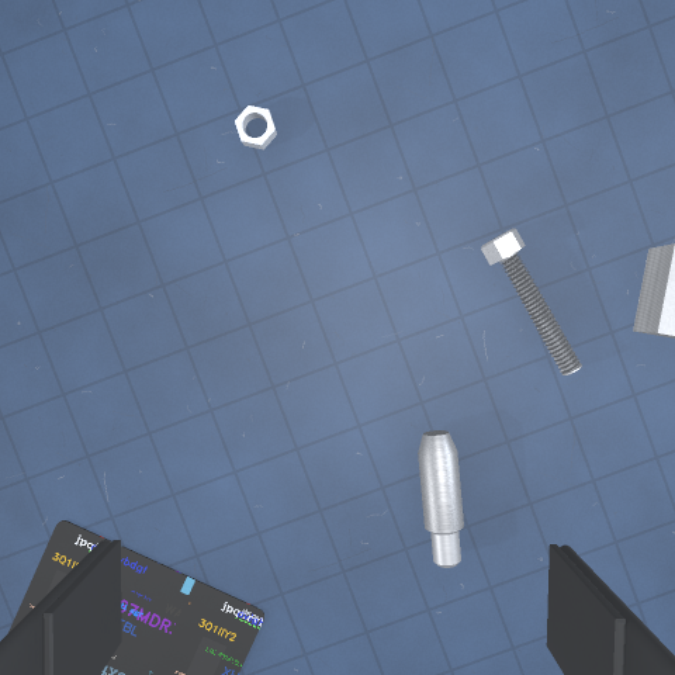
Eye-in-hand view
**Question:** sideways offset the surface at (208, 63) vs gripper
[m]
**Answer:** Left 0.047 m

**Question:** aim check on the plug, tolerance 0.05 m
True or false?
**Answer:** True

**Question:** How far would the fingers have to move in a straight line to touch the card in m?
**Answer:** 0.127 m

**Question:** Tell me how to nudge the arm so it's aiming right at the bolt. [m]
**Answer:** Right 0.069 m / up 0.068 m

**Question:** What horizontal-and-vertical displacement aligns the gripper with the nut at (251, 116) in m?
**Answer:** Left 0.031 m / up 0.133 m

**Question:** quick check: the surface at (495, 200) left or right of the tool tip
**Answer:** Right

